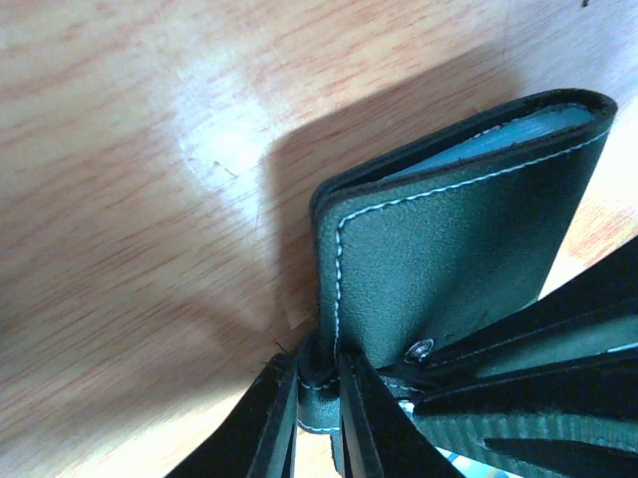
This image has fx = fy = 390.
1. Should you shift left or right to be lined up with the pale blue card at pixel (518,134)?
right
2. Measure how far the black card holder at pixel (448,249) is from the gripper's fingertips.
approx. 4 cm
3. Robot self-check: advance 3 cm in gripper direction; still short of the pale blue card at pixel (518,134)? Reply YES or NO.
NO
